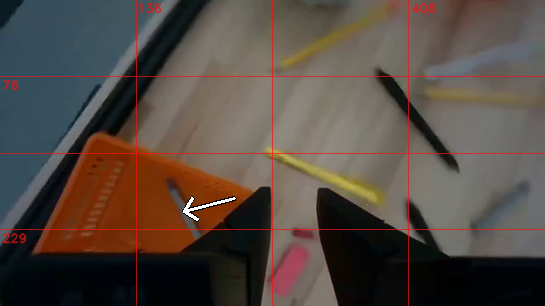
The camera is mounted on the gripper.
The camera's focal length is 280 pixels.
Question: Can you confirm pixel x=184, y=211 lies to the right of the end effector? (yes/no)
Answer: no

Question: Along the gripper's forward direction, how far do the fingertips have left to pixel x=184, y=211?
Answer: 136 mm or so.

